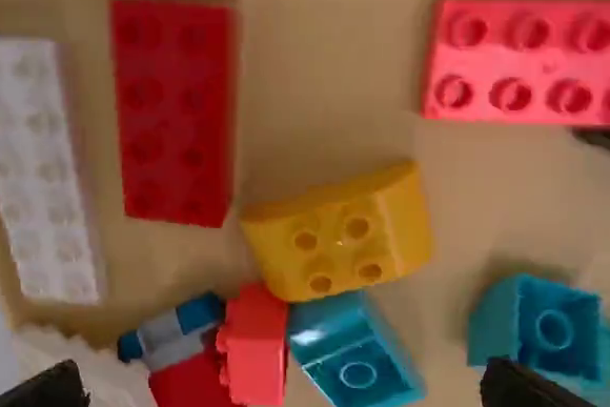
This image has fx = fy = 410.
At what distance from the camera does the tray appear, in inches?
Answer:
Its depth is about 5.1 in.
At what distance from the camera does the small red block at pixel x=255, y=355 appear, in inches?
Answer:
Its depth is about 5.7 in.
At what distance from the camera does the curved yellow block at pixel x=347, y=233 appear, in inches?
Answer:
Its depth is about 5.2 in.
At what distance from the camera does the turquoise block at pixel x=342, y=317 appear, in inches?
Answer:
Its depth is about 5.8 in.
I'm curious how wide the small red block at pixel x=255, y=355 is. I need it in inches.
Answer:
Around 1.0 in across.
What is the distance between the tray at pixel x=326, y=61 and the turquoise block at pixel x=342, y=317, measured point to point, in inches?
Answer:
approx 3.4 in
